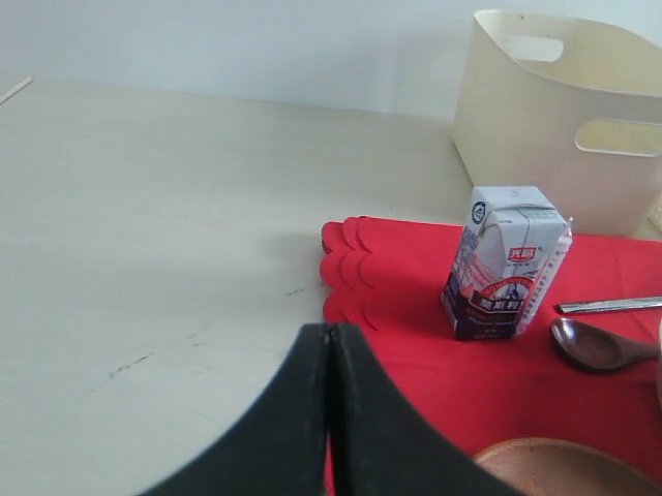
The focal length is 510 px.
- Need the closer of the point at [77, 234] and the plate seen at [560, 470] to the camera.
- The plate seen at [560, 470]
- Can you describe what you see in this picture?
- A light-coloured table holds a red mat with a small drink carton, a dark spoon and part of a round brown dish on it, with a cream bin with cut-out handles behind, and black gripper fingers reach in from the bottom.
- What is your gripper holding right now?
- Nothing.
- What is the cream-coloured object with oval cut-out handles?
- A storage bin.
